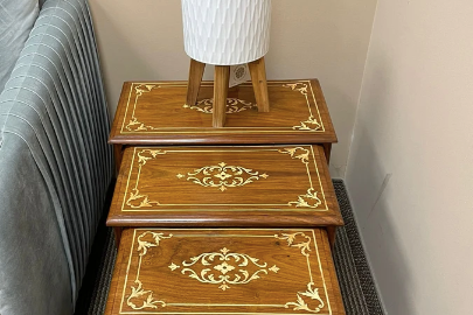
3D distance between the sofa armrest at column 37, row 201 and the white ceramic planter at column 227, row 23 ... 0.51m
camera range to the wooden nesting table at column 225, row 187 ... 1.78m
depth at the white ceramic planter ... 1.75m
distance between the wooden nesting table at column 225, row 187 and the spot at column 130, row 100 ... 0.37m
the nesting table set depth estimate ... 1.58m
distance from camera to the sofa armrest ... 1.73m
